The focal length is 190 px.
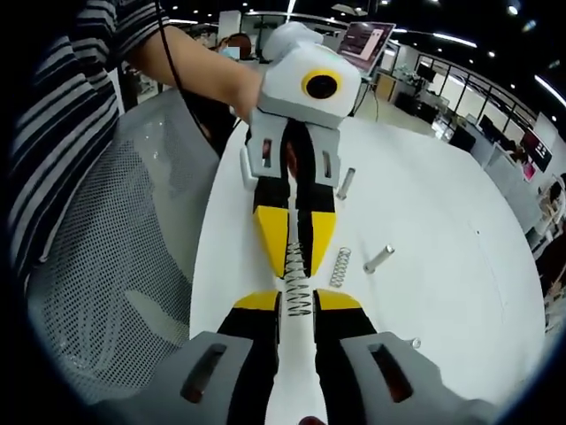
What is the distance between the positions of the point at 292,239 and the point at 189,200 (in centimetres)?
16.8

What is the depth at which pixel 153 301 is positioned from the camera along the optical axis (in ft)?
0.511

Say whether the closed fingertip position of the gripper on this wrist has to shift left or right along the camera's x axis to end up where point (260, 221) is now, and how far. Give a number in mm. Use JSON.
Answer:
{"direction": "left", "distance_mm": 24}

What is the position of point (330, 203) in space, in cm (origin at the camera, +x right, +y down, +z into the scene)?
(3.0, -0.5, 13.9)

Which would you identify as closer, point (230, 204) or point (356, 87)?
point (356, 87)

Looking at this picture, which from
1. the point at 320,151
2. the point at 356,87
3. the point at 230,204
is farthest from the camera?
the point at 230,204

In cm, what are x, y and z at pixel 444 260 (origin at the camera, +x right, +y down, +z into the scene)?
(26.5, 8.8, 23.3)

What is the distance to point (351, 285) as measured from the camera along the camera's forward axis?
0.679ft

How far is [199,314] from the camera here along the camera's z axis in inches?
6.53

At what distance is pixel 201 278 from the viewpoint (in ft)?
0.638

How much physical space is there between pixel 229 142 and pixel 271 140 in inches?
11.91

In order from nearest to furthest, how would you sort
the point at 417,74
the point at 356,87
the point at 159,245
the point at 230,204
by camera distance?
1. the point at 356,87
2. the point at 159,245
3. the point at 230,204
4. the point at 417,74

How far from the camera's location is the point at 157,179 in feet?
0.687

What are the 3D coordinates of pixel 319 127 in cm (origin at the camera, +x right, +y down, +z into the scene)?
(2.6, -7.2, 15.2)

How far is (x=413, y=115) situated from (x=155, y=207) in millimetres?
5546

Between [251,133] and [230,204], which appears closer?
[251,133]

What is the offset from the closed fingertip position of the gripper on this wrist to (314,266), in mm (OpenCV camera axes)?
(12, -23, -1)

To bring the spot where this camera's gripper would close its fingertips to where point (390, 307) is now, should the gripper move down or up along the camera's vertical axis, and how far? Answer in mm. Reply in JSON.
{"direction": "down", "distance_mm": 60}

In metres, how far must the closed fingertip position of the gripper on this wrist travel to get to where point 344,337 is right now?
0.071

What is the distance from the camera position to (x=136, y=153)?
0.571 feet

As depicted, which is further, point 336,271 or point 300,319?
point 336,271

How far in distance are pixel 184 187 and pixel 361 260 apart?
0.279m

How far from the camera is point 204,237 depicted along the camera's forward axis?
0.232m

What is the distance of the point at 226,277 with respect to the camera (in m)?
0.201

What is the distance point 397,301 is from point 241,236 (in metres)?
0.223

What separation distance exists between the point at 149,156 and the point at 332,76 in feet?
0.790

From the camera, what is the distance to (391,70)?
143.86 inches
